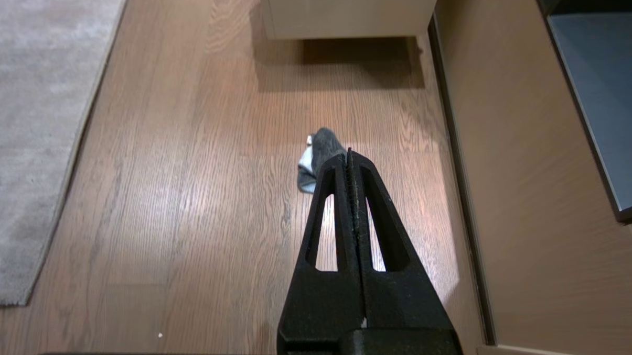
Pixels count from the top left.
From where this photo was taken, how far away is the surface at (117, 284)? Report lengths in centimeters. 69.9 centimeters.
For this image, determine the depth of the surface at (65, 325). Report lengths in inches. 26.4 inches.
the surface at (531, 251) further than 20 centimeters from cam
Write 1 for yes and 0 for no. 1
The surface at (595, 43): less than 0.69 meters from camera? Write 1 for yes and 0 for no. 1
